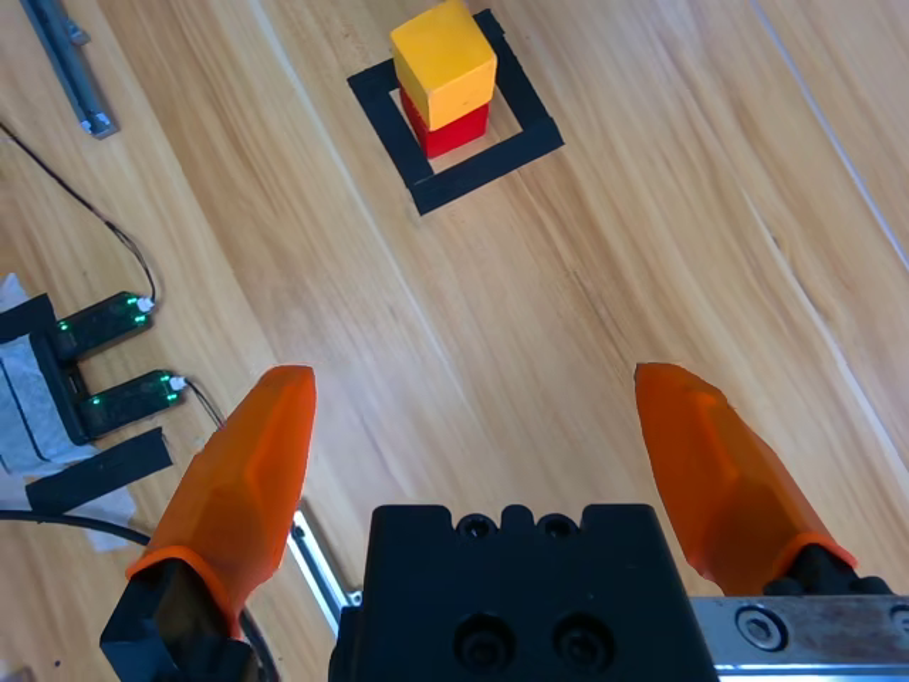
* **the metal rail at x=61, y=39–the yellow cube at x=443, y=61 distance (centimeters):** 25.0
